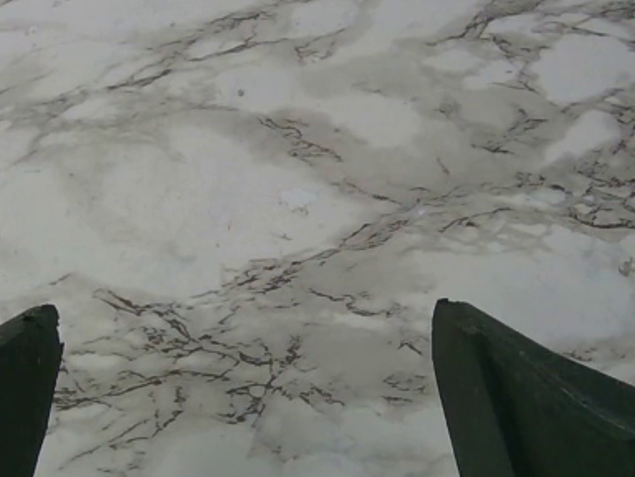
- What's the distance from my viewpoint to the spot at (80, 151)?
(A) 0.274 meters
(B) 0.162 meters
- A
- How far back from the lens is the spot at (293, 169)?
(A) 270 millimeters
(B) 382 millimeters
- A
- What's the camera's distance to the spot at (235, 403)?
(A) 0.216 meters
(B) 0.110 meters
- A
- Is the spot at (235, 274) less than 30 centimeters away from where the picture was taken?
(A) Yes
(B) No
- A
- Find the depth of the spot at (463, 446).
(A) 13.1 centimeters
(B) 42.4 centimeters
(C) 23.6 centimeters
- A
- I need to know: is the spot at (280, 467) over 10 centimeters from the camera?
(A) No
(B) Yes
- B
